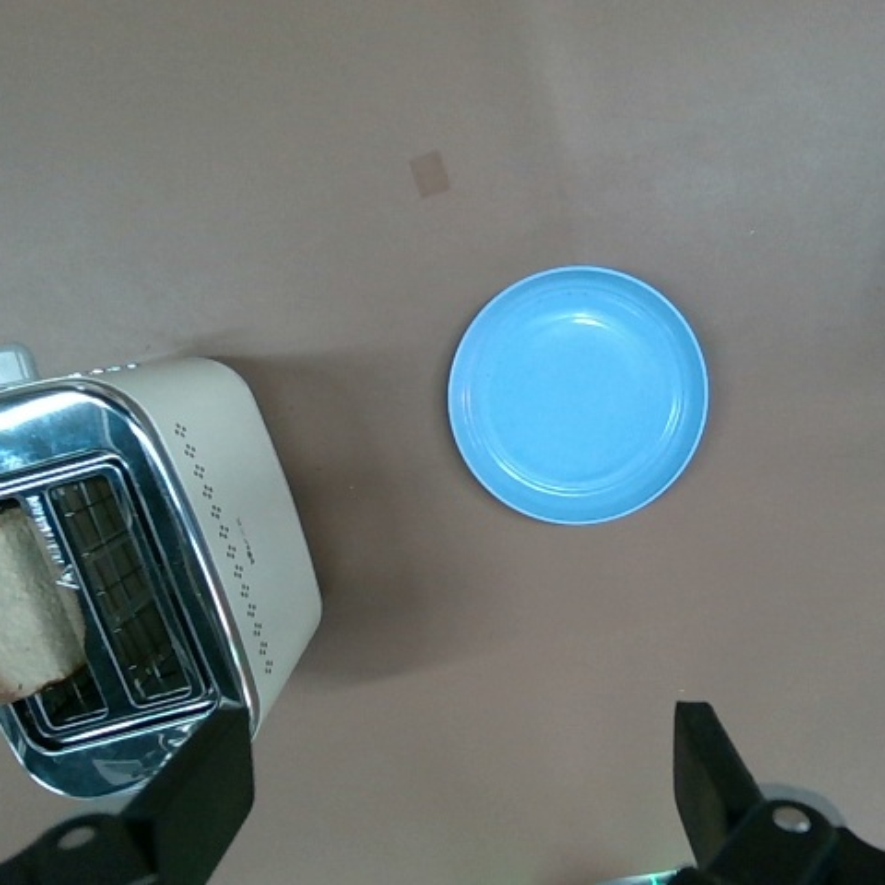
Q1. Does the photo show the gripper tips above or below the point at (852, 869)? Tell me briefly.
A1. The gripper tips appear above the point at (852, 869) in the photo.

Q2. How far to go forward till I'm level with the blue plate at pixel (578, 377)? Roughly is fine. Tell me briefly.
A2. About 0.40 meters.

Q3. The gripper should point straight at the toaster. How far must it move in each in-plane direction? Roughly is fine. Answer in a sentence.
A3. The offset is 0.19 meters to the left and 0.03 meters up.

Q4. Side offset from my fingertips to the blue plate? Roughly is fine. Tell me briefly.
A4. 0.06 meters to the right, roughly.

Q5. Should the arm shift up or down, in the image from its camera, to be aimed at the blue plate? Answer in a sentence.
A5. Head up to aim at the blue plate.

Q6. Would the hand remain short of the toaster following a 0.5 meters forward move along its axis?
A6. No.

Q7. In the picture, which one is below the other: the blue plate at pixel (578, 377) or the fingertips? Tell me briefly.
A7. In the picture, the fingertips are below the blue plate at pixel (578, 377).

